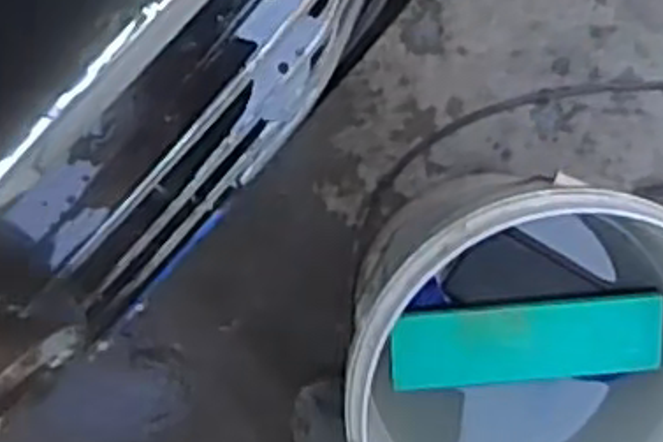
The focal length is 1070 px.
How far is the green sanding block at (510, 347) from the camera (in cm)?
91.8
